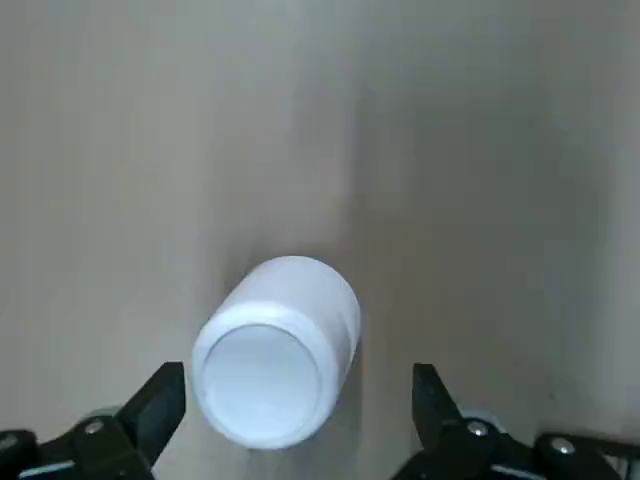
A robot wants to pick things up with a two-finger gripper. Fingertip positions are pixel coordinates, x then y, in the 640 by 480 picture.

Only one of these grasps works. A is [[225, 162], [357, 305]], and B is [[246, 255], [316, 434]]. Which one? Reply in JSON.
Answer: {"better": "B", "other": "slips"}

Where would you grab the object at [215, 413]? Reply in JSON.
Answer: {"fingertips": [[202, 296], [361, 390]]}

